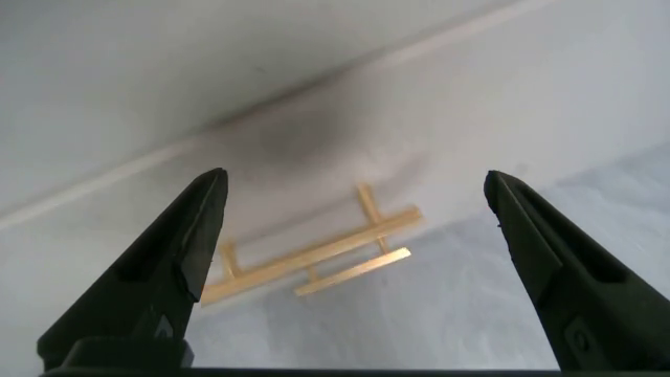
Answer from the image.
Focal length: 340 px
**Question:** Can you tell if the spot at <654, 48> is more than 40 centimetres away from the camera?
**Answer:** no

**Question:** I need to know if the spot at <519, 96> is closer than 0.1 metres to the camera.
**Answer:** no

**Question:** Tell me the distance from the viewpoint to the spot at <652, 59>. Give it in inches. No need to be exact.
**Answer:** 9 inches

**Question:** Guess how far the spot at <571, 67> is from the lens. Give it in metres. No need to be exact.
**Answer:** 0.19 metres

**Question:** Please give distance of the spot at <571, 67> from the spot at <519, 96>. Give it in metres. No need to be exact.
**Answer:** 0.03 metres

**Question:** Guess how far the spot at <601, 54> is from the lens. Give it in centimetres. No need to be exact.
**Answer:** 19 centimetres

